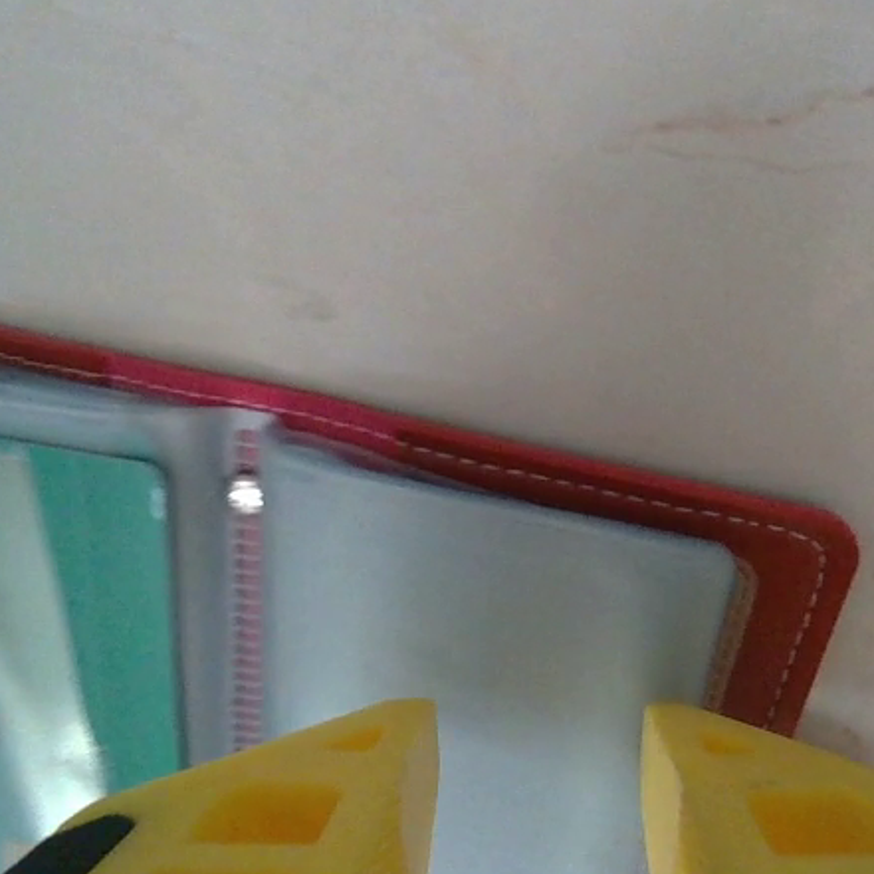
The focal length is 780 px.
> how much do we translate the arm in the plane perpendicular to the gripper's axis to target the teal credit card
left: 6.1 cm and up: 1.8 cm
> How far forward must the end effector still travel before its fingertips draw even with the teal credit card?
roughly 2.4 cm
